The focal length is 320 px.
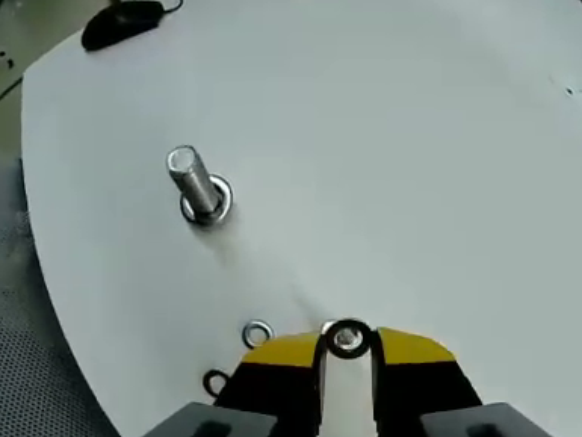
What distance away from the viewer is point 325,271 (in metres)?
0.203

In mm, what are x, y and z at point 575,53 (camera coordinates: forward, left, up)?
(318, -465, 270)

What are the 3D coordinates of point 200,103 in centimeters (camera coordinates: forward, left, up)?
(25.7, 8.1, 9.7)

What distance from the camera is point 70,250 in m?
0.209

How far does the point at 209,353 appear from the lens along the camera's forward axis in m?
0.184

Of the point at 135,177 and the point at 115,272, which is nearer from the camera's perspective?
the point at 115,272

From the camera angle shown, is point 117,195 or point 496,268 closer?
point 496,268

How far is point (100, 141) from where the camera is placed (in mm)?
246

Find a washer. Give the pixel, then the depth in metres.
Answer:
(348, 339), 0.128 metres

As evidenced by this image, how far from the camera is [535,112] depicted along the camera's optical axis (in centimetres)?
25.7

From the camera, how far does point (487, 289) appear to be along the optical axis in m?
0.193

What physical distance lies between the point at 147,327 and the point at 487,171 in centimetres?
28.6

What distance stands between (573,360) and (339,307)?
20.7 centimetres

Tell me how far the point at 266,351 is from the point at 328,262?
11.7cm

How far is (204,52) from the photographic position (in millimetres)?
285

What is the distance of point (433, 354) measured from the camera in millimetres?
81

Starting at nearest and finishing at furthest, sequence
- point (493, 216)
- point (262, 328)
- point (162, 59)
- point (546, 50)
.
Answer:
1. point (262, 328)
2. point (493, 216)
3. point (162, 59)
4. point (546, 50)

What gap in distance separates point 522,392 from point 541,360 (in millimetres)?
30
